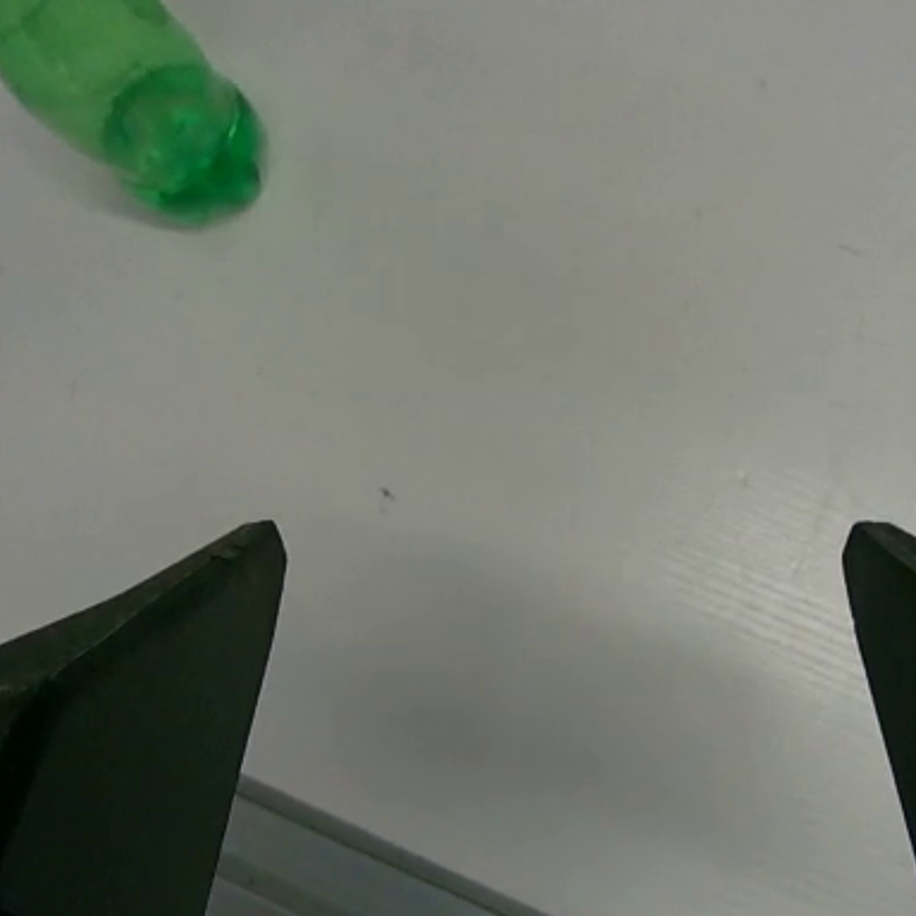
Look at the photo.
The green bottle, relative to the gripper: left side or right side?
A: left B: right
Answer: A: left
In this picture, how far from the camera is the green bottle?
A: 17.6 cm B: 86.0 cm C: 29.9 cm D: 50.7 cm
Answer: C: 29.9 cm
